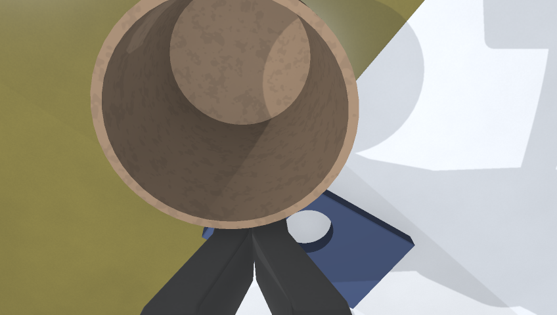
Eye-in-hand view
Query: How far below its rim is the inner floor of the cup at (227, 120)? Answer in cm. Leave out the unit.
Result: 7.2
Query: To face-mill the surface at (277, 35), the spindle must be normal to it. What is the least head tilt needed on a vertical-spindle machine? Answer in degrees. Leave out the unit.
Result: 0
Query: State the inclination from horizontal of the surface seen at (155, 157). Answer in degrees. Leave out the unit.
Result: 89
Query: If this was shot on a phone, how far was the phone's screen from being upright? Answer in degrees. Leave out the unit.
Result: 64
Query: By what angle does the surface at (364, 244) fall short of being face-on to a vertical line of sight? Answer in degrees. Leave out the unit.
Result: 0
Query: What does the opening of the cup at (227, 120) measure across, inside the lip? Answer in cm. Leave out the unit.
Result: 6.5
